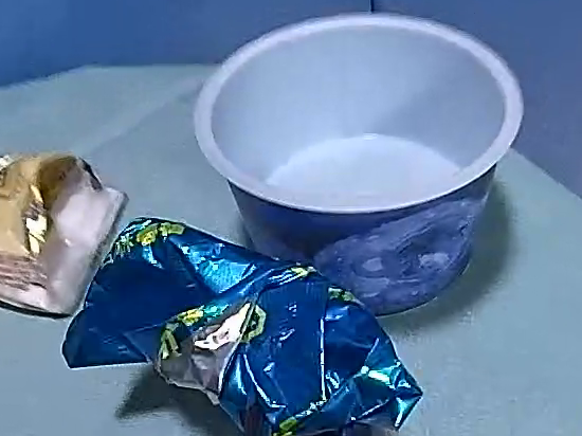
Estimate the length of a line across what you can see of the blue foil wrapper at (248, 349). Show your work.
Real span ≈ 3.2 cm
Opposite edges: (226, 414), (279, 261)
Span in pixels = sqrt((279 - 226)^2 + (414 - 261)^2) = 162 px
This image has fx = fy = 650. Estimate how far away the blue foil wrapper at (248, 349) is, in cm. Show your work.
Distance from the camera = focal length * real span / span in pixels = 650 * 3.2 / 162 = 12.8 cm
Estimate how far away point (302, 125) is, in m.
0.20
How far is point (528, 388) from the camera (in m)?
0.16
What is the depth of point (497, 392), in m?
0.16
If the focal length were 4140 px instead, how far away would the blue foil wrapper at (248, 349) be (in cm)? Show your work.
Distance from the camera = focal length * real span / span in pixels = 4140 * 3.2 / 162 = 81.8 cm
